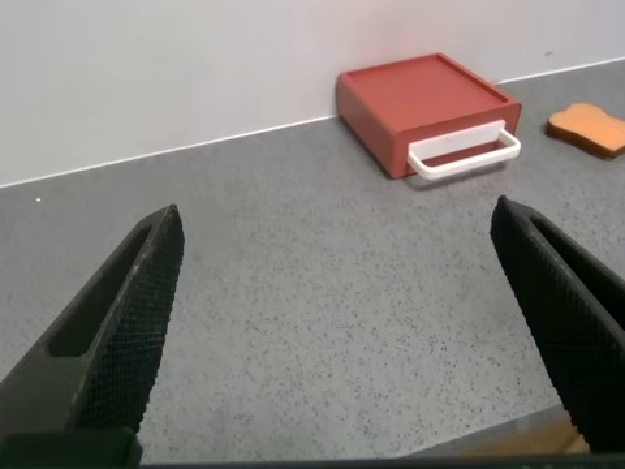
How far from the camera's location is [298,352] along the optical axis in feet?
1.360

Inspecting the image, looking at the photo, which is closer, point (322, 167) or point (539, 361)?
point (539, 361)

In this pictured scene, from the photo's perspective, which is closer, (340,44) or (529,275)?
(529,275)

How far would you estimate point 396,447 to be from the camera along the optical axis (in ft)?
1.132

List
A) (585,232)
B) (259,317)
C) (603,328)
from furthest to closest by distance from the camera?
(585,232) > (259,317) > (603,328)

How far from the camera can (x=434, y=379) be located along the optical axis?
0.385m

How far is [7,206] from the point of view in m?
0.633

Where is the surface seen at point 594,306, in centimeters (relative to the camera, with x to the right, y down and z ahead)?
(5.5, 1.4, 8.2)

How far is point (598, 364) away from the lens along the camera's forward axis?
0.079 meters

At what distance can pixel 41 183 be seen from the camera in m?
0.672

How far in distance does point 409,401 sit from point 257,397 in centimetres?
13.7

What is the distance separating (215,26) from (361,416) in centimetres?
56.3

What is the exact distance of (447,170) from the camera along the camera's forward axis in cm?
54.5

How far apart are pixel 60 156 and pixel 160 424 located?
1.646ft

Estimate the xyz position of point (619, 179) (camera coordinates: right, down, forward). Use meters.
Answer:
(0.415, -0.075, 0.570)

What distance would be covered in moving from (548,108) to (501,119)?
0.193 m

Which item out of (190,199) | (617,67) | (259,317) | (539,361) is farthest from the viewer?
(617,67)

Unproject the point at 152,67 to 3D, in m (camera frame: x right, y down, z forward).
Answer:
(-0.241, -0.253, 0.629)

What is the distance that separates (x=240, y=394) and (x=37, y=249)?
369 millimetres

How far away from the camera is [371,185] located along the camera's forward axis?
599mm

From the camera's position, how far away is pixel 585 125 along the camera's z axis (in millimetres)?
627

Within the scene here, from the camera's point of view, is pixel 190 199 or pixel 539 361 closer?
pixel 539 361

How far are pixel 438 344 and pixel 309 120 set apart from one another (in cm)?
47.7
